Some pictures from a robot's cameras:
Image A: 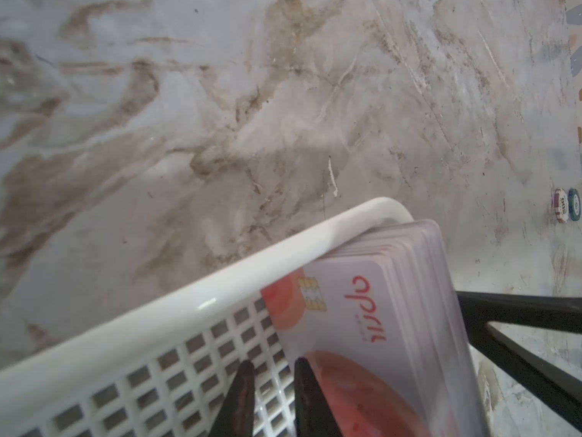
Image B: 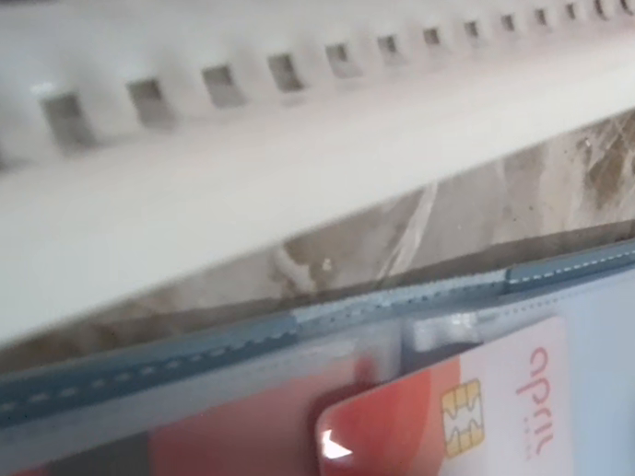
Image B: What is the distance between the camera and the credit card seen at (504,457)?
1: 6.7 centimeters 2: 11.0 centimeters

2

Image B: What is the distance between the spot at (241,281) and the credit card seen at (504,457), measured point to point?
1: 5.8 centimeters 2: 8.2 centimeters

1

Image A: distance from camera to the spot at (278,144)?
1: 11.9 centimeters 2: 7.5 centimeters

1

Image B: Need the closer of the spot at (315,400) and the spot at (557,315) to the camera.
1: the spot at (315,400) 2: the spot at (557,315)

1

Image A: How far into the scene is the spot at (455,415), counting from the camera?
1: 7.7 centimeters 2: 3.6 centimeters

1

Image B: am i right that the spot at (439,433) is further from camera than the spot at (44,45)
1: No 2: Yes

2

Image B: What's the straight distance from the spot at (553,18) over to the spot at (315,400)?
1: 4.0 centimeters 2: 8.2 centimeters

2

